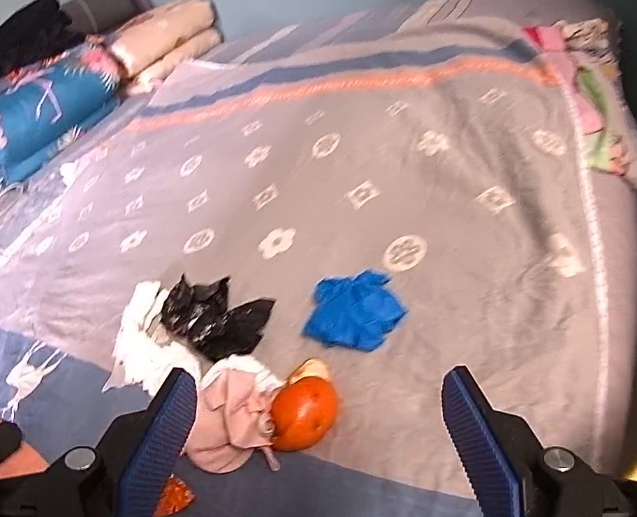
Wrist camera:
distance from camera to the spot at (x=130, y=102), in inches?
Somewhere near 62.6 inches.
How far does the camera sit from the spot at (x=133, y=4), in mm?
About 2025 millimeters from the camera.
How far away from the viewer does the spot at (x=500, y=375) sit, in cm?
28.3 centimeters from the camera.
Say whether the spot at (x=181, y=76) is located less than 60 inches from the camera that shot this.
Yep
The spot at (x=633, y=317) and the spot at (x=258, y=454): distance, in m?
0.343 meters
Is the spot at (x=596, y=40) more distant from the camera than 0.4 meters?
Yep
